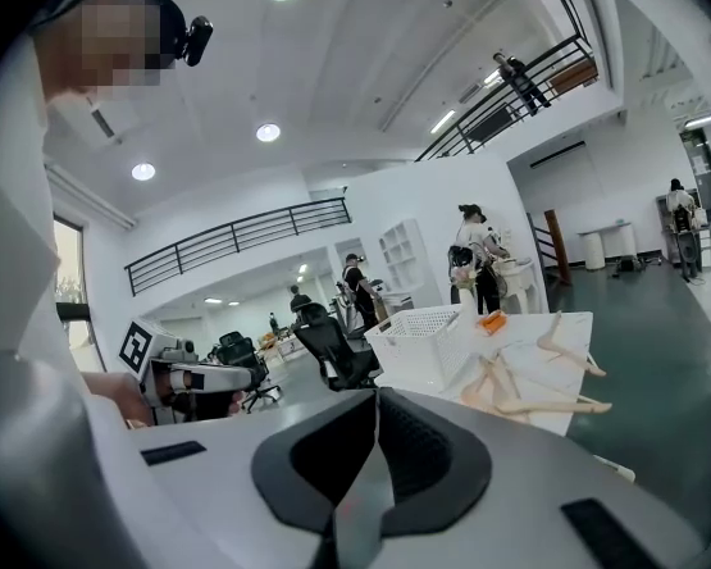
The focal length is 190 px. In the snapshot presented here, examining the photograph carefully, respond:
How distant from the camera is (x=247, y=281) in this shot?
4.611 m

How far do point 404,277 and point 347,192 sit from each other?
9.091 feet

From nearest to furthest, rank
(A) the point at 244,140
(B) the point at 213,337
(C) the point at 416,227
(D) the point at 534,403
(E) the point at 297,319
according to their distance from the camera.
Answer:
(D) the point at 534,403
(E) the point at 297,319
(C) the point at 416,227
(A) the point at 244,140
(B) the point at 213,337

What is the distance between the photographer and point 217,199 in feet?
13.202

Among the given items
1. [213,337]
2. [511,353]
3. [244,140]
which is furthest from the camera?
[213,337]

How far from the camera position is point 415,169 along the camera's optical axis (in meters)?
2.698

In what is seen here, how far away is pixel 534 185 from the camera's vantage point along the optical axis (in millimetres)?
2611

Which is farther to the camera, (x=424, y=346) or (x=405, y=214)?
(x=405, y=214)

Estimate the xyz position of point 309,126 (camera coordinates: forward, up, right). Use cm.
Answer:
(432.6, 415.0, -129.9)

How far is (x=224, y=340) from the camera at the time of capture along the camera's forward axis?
2.286m

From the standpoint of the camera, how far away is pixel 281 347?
4285 millimetres

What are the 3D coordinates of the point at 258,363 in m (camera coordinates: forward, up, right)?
(2.493, -1.085, -1.388)

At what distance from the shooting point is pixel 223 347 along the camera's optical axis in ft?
7.346

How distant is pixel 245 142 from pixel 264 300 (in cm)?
387.1

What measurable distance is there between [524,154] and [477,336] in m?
3.541

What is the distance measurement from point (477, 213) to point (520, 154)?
1.908 meters

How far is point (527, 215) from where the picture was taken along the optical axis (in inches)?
63.80

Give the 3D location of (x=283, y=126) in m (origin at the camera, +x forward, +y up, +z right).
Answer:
(3.960, 3.864, -1.837)

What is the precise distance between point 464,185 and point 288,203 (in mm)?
4094

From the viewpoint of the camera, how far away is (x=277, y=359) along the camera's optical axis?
4310mm

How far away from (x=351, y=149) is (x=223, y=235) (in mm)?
4024

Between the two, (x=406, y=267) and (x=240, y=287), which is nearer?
(x=406, y=267)
